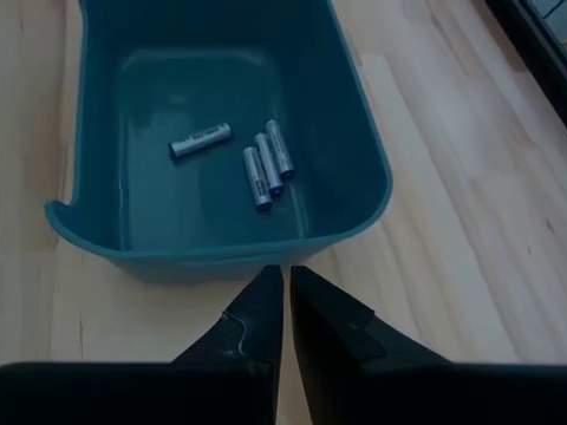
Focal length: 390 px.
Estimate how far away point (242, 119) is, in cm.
26.8
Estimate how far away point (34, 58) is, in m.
0.28
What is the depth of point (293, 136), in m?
0.26
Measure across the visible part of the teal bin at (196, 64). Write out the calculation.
Physical size ≈ 14.5 cm
Opposite edges: (77, 139), (378, 139)
Size in pixels = 378 - 77 = 301 px
